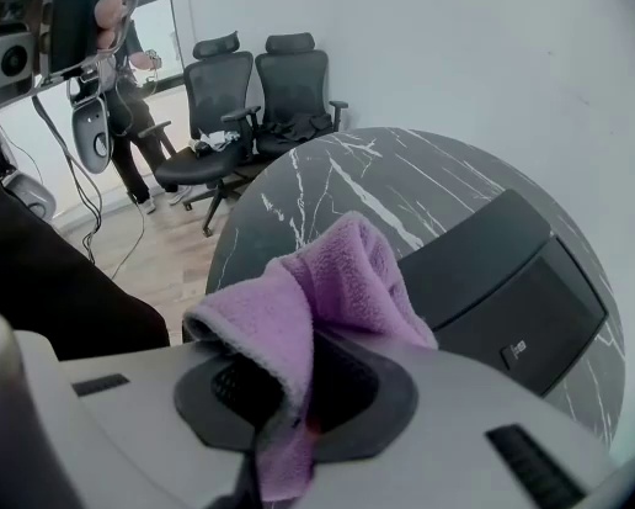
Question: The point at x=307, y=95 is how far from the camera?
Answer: Its depth is about 98.9 cm.

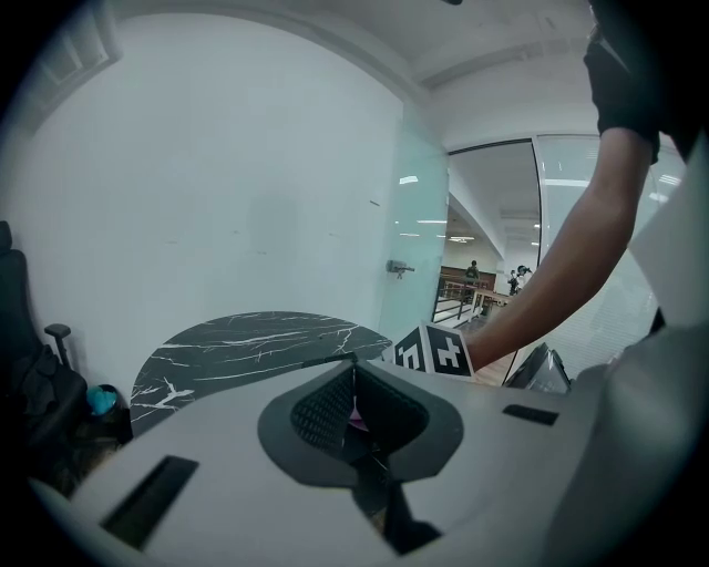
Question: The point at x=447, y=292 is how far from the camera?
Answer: Its depth is about 388.2 cm.

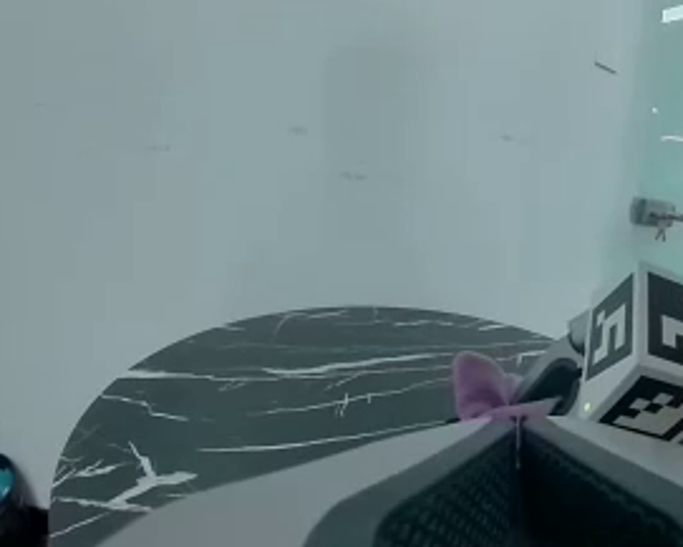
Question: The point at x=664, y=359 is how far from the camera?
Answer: Its depth is about 12.9 cm.

